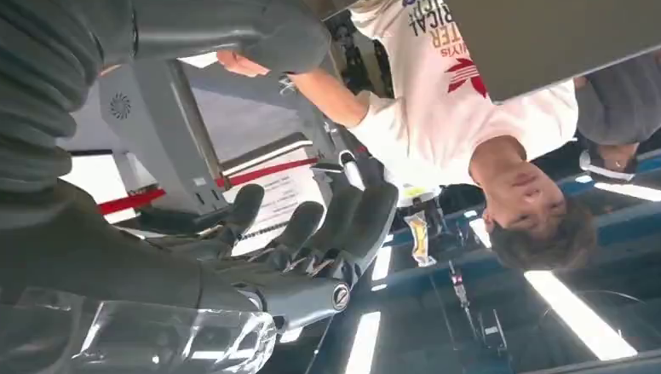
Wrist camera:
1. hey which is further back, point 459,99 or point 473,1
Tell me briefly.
As for point 459,99 and point 473,1, the farther away is point 459,99.
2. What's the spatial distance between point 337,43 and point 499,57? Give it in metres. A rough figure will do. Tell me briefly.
Measured in 3D, the distance from point 337,43 to point 499,57 is 2.45m.
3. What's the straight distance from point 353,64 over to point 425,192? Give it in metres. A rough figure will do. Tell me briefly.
The direct distance between point 353,64 and point 425,192 works out to 1.00m.
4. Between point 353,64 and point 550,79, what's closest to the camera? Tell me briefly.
Depth-wise, of point 353,64 and point 550,79, the nearer is point 550,79.
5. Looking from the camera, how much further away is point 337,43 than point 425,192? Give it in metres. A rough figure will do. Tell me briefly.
From the camera, point 337,43 is more distant than point 425,192 by 0.37m.
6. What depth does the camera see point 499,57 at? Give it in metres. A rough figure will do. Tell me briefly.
Point 499,57 has a depth from the camera of 0.28m.
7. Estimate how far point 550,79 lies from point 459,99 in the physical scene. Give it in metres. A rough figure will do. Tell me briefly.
Between point 459,99 and point 550,79, the distance is 0.64m.
